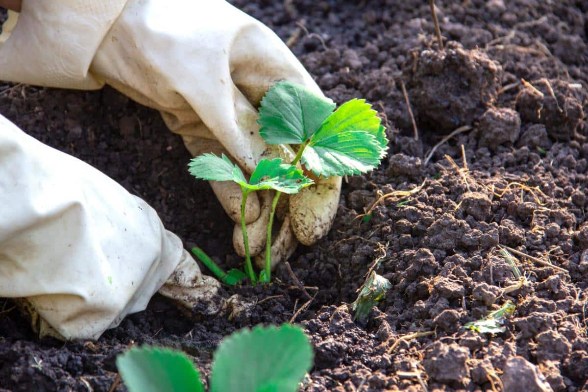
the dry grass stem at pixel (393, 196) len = 0.045 m
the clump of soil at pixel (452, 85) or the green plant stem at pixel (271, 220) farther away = the clump of soil
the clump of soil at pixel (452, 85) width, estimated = 0.055 m
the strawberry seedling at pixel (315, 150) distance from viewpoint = 0.468 m
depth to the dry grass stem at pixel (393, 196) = 0.503 m
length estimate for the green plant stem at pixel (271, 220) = 0.080 m
